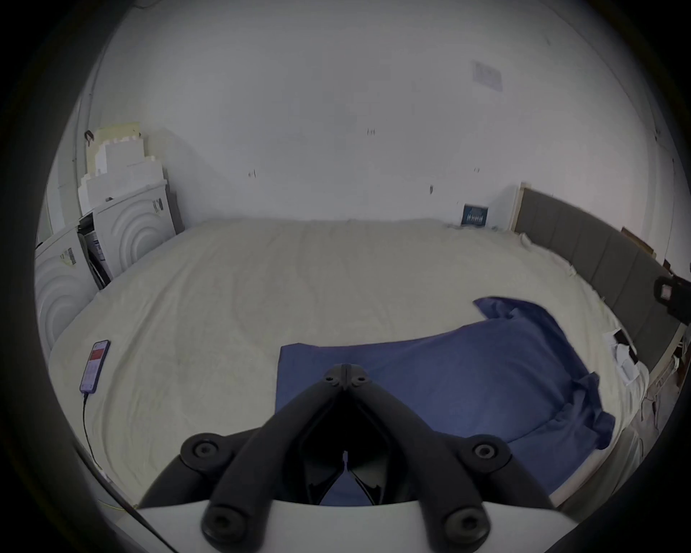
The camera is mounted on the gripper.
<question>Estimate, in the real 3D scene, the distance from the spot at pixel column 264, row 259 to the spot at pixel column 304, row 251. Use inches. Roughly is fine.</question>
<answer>Straight line: 5 inches.</answer>
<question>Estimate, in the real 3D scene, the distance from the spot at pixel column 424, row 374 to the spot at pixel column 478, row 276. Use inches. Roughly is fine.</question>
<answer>Straight line: 16 inches.</answer>
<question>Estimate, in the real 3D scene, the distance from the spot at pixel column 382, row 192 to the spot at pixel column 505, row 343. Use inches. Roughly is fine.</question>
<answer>Straight line: 36 inches.</answer>
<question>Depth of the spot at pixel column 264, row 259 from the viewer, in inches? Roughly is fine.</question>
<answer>Estimated at 24 inches.</answer>
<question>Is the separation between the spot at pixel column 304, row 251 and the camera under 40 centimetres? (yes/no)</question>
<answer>no</answer>
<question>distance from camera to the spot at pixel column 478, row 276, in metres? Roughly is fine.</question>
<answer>0.53 metres.</answer>
